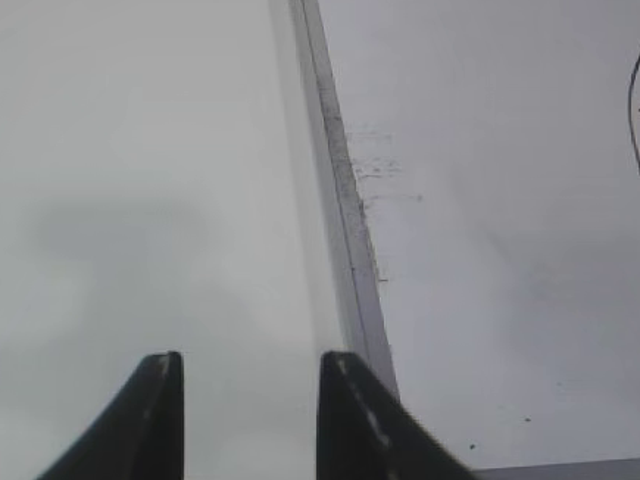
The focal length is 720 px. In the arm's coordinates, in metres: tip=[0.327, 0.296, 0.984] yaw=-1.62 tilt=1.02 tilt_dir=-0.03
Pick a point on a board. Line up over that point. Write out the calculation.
Board: at (517, 195)
Where the gripper would land: below the picture
Offset right in the picture ≈ 0.140 m
Offset up in the picture ≈ 0.200 m
Picture right, in the arm's axes = (cos(yaw), sin(yaw)) = (cos(-1.62), sin(-1.62)) = (-0.049, -0.999)
Picture up, in the arm's axes = (-sin(yaw), cos(yaw)) = (0.999, -0.049)
Move = offset right × picture right + offset up × picture up = 0.140 × (-0.049, -0.999) + 0.200 × (0.999, -0.049) = (0.193, -0.150) m
Target = tip + move = (0.327, 0.296) + (0.193, -0.150) = (0.520, 0.146) m
Distance to move = √(0.193² + (-0.150)²) = 0.244 m
Lined up already (within 0.02 m)? 0.244 ≥ 0.02, so no
